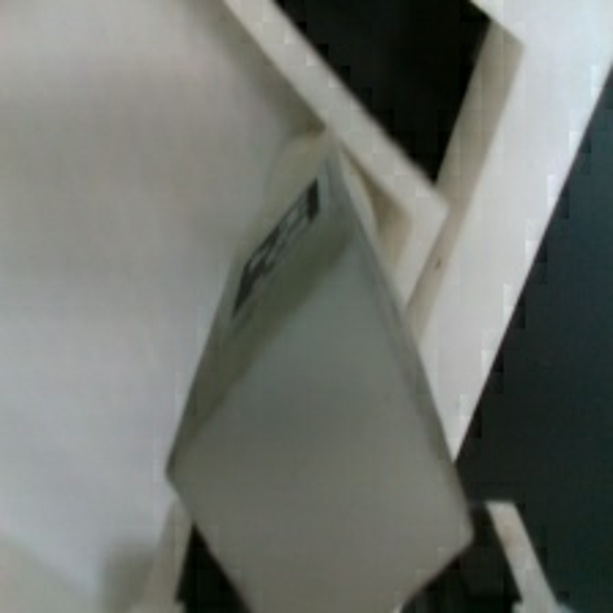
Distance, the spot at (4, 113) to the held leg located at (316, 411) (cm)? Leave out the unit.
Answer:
13.9
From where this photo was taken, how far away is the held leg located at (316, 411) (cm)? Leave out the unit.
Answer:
5.9
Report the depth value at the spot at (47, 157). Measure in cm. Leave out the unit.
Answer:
14.6
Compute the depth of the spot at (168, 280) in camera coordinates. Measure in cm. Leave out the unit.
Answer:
15.5
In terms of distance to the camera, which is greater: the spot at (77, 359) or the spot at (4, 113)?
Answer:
spot at (77, 359)
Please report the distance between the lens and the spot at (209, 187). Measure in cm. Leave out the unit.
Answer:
14.5
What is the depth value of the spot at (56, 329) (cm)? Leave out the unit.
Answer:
16.3
